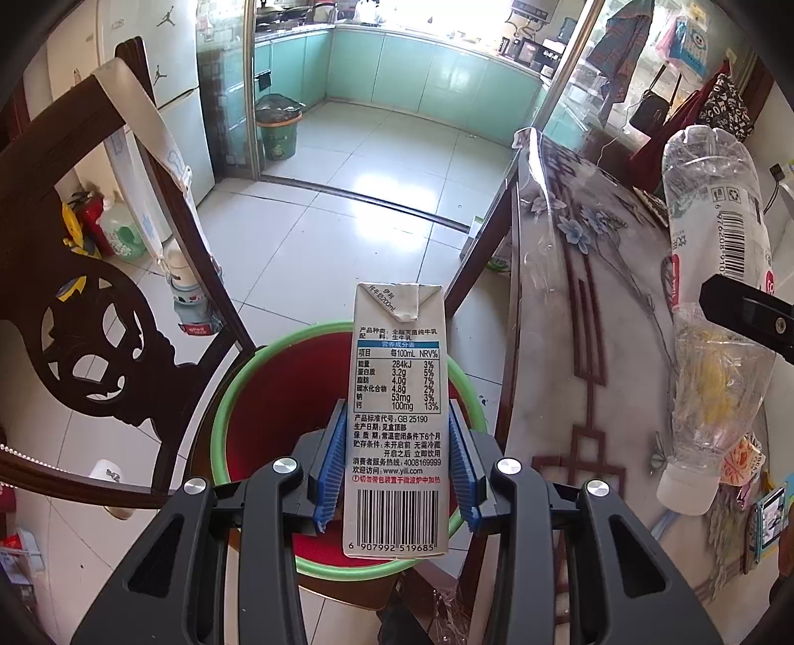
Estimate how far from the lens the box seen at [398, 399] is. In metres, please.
about 0.110 metres
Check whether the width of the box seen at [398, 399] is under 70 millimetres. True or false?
true
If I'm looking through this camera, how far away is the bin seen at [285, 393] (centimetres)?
about 32.4 centimetres
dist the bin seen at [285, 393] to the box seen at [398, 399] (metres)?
about 0.252 metres
